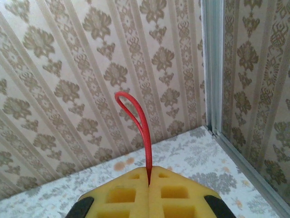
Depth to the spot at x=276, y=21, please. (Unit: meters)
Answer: about 0.310 m
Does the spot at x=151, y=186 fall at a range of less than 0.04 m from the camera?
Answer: nope
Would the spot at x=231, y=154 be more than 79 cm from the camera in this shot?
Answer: nope
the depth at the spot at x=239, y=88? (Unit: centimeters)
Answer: about 47.7 cm
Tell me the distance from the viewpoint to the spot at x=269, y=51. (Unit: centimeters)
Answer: about 34.4 cm
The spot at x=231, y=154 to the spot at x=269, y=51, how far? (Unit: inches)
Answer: about 14.1 in
